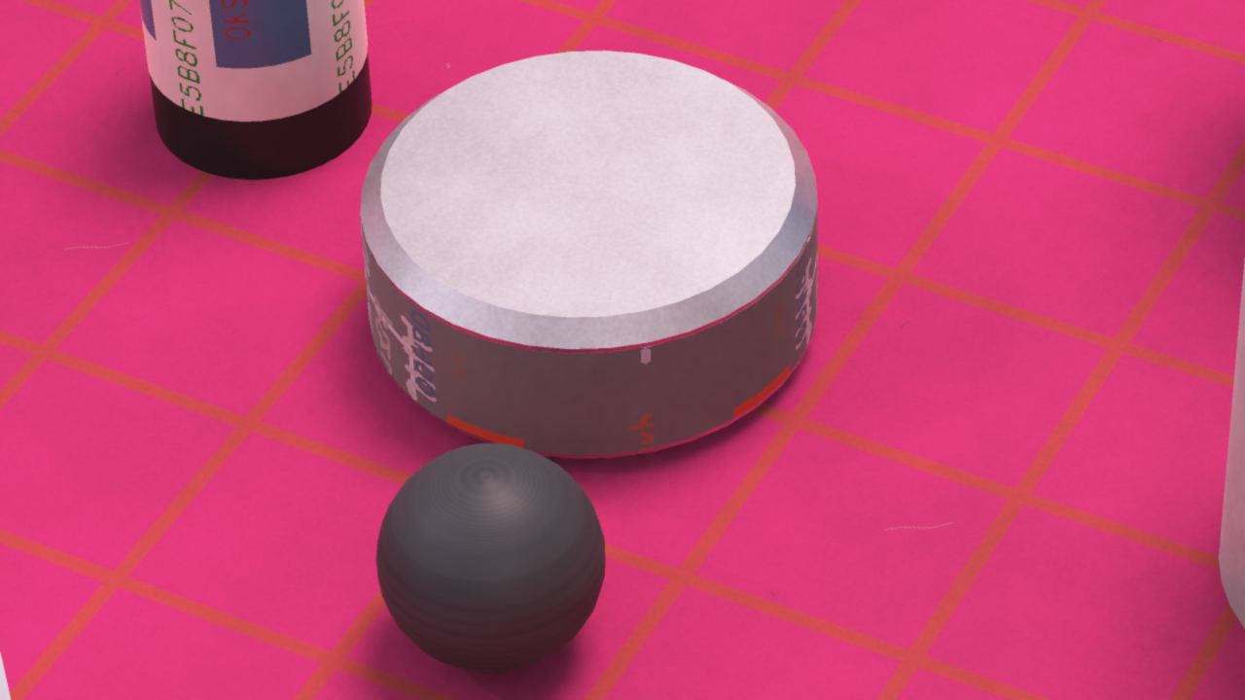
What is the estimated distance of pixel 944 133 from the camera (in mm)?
878

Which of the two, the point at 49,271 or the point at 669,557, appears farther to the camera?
the point at 49,271

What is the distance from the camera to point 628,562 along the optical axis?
0.791 meters

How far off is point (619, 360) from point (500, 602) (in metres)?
0.063

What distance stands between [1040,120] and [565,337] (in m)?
0.139

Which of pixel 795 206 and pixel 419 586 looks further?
pixel 795 206

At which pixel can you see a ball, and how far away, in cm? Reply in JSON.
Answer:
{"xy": [490, 558], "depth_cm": 74.4}

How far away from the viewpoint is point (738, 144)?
2.697ft

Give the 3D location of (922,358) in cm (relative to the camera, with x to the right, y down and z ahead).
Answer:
(5.6, 0.2, 82.9)

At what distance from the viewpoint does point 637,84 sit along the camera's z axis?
83.6cm

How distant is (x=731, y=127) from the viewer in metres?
0.826

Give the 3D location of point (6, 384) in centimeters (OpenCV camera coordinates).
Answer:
(-11.6, 0.7, 83.1)

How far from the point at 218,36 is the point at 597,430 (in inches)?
4.57

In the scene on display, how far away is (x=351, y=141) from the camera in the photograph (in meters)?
0.880

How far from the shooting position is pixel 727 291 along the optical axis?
0.793m

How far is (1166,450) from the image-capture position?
2.651 feet

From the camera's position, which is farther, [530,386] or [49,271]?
[49,271]

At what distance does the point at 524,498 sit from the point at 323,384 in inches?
3.57
